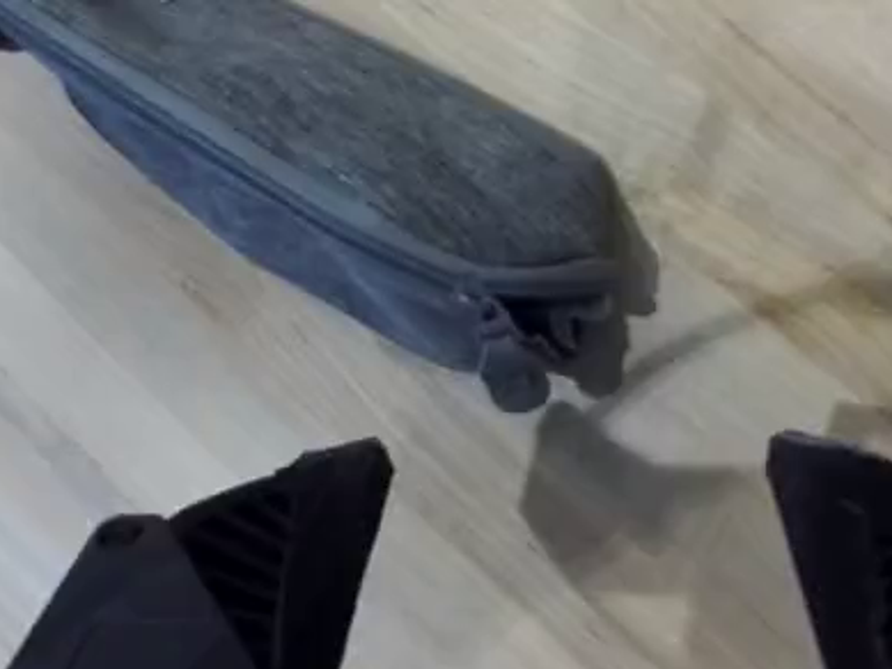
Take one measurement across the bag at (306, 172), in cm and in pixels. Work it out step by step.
Physical size ≈ 8.3 cm
Edges: (254, 261), (382, 46)
Size in pixels = √((382 − 254)² + (261 − 46)²) = 250 px
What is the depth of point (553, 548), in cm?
30.2
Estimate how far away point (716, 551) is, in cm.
28.2
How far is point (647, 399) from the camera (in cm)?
28.4
